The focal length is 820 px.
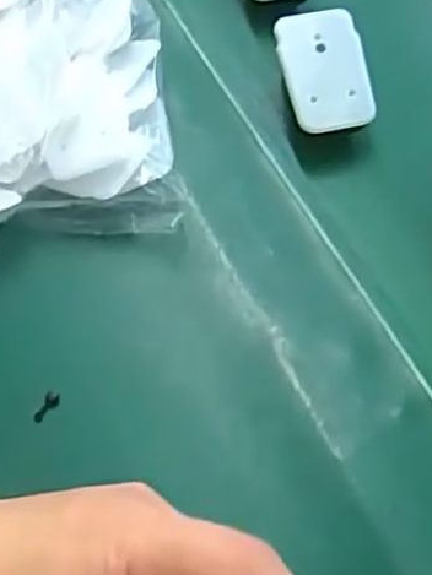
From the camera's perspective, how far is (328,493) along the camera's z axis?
1.135 feet

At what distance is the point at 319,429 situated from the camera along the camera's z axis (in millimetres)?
359

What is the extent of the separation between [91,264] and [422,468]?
7.05 inches

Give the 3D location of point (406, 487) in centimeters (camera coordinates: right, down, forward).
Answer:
(7.9, 8.3, 34.5)

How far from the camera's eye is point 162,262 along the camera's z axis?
396 millimetres

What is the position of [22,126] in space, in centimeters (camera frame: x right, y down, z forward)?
(-9.2, -7.7, 38.5)

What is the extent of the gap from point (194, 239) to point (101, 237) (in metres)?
0.046

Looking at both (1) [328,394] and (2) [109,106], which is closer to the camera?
(1) [328,394]

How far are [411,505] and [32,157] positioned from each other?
232mm

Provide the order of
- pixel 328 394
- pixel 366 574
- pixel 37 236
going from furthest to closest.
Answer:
pixel 37 236 → pixel 328 394 → pixel 366 574

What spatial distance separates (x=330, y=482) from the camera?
34.8 centimetres

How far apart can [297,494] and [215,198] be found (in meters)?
0.161

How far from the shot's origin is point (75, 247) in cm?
40.4

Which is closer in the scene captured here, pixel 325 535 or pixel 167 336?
pixel 325 535

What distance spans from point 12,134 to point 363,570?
24.8 cm

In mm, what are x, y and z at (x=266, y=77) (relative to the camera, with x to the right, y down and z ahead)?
(30, -122, 470)

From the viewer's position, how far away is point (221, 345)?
37.6 centimetres

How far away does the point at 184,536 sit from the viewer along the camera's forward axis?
242 millimetres

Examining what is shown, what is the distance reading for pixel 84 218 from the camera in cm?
40.3

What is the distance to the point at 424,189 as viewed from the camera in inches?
16.73

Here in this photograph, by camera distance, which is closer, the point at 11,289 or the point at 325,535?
the point at 325,535

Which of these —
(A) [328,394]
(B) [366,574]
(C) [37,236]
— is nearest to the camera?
(B) [366,574]

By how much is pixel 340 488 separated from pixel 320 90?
0.201 metres
